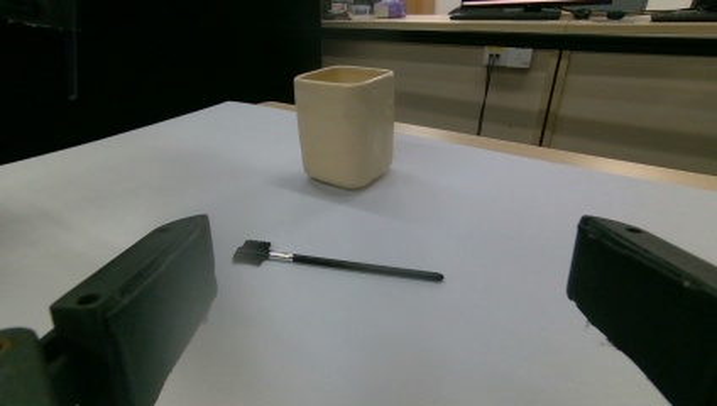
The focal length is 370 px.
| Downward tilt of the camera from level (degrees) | 29 degrees |
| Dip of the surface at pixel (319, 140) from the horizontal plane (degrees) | 88 degrees |
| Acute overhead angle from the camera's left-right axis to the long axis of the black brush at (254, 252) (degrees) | 2 degrees |
